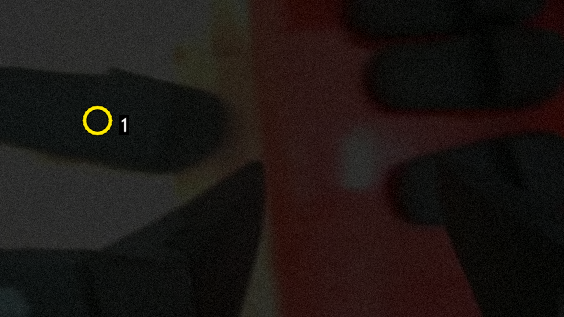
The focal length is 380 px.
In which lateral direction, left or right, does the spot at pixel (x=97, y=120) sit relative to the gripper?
left
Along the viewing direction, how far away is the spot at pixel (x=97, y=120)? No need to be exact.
0.34 m
